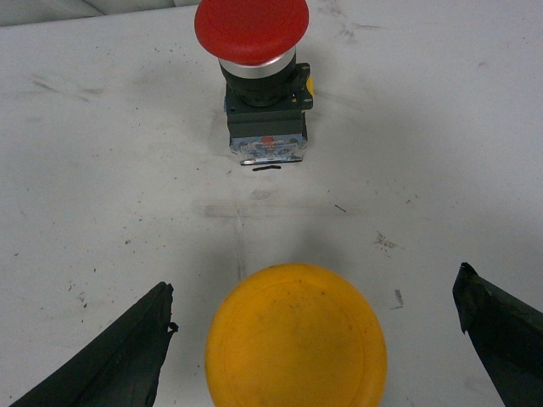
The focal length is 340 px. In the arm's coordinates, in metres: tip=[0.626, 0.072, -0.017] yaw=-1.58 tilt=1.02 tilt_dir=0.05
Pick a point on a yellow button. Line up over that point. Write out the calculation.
Yellow button: pixel (296, 335)
Where the gripper would land: (298, 283)
Gap right in the image: about 0.000 m
Gap up in the image: about -0.018 m
Image right, in the arm's axes = (cos(yaw), sin(yaw)) = (cos(-1.58), sin(-1.58)) = (-0.009, -1.000)
Image up, in the arm's axes = (-sin(yaw), cos(yaw)) = (1.000, -0.009)
Move = gap right * image right + gap up * image up = 0.000 * (-0.009, -1.000) + (-0.018) * (1.000, -0.009) = (-0.018, 0.000) m
Goal = tip + move = (0.626, 0.072) + (-0.018, 0.000) = (0.608, 0.072) m
Distance to move = sqrt((-0.018)^2 + 0.000^2) = 0.018 m
Lined up before the move (within 0.02 m)? 0.018 < 0.02, so yes
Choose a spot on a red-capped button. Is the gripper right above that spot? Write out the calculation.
Red-capped button: pixel (251, 26)
Where the gripper would land: (298, 283)
Gap right in the image: about -0.012 m
Gap up in the image: about 0.075 m
Image right, in the arm's axes = (cos(yaw), sin(yaw)) = (cos(-1.58), sin(-1.58)) = (-0.009, -1.000)
Image up, in the arm's axes = (-sin(yaw), cos(yaw)) = (1.000, -0.009)
Move = gap right * image right + gap up * image up = -0.012 * (-0.009, -1.000) + 0.075 * (1.000, -0.009) = (0.075, 0.011) m
Goal = tip + move = (0.626, 0.072) + (0.075, 0.011) = (0.701, 0.083) m
Distance to move = sqrt(0.075^2 + 0.011^2) = 0.076 m
Lined up (within 0.02 m)? 0.076 >= 0.02, so no
